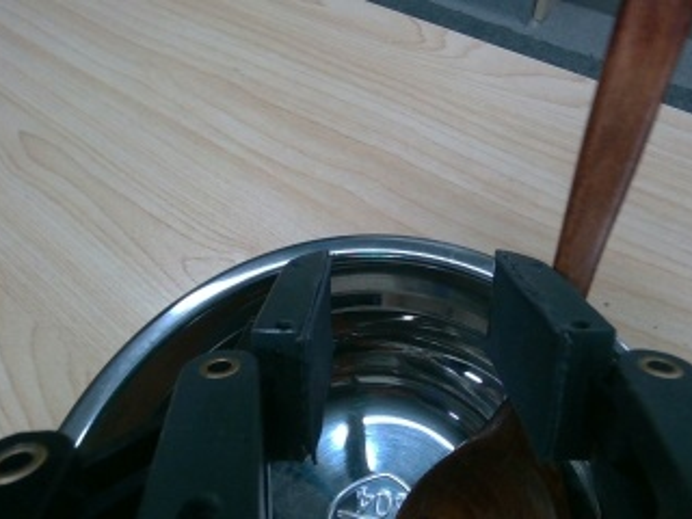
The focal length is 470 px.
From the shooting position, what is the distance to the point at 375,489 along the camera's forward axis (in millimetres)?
129

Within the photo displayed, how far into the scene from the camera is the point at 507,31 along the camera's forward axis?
1.24m

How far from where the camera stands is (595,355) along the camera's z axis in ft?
0.22

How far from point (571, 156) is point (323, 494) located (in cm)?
16.5

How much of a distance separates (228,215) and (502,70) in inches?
6.02

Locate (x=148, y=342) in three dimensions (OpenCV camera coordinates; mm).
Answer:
(-46, 19, 112)

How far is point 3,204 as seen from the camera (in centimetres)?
21.1

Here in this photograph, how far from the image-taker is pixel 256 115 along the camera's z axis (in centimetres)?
22.9

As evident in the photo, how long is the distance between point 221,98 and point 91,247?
9.6 centimetres

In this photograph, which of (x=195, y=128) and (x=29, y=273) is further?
(x=195, y=128)

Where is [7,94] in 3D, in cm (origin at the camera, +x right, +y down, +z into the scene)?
(-17.7, -8.7, 25.5)

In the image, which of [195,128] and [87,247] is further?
[195,128]

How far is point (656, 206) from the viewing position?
0.18 m

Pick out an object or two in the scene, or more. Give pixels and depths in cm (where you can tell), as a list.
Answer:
- steel bowl (241,293): 10.4 cm
- wooden spoon (617,120)

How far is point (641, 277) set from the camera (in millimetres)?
163

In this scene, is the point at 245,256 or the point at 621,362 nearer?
the point at 621,362

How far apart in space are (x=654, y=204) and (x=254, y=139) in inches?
6.82

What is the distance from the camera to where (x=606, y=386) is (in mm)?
68
